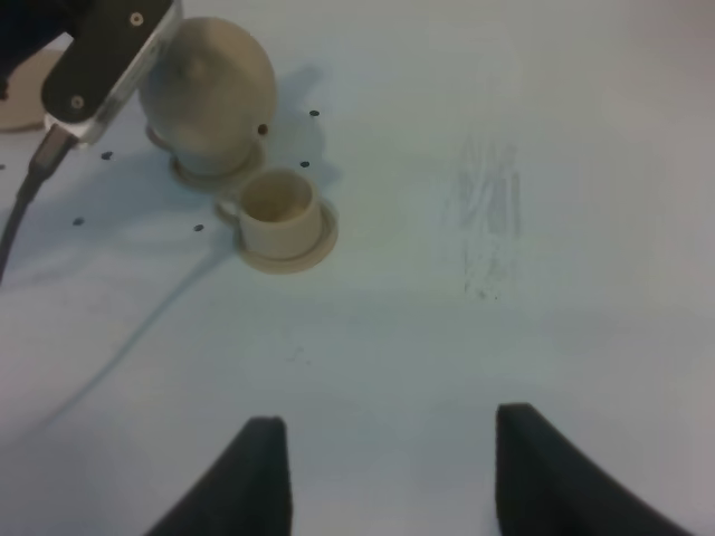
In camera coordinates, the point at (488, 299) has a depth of 45.5 centimetres.
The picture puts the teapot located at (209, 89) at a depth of 45.2 centimetres.
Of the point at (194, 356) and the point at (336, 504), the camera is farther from the point at (194, 356).
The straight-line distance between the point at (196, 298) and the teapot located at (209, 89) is 14.2 centimetres.
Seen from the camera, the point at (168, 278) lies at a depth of 48.3 centimetres.
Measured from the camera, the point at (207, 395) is 42.0 centimetres away.
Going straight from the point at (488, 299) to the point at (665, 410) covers 12.4 centimetres.
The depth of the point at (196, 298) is 47.0 centimetres.
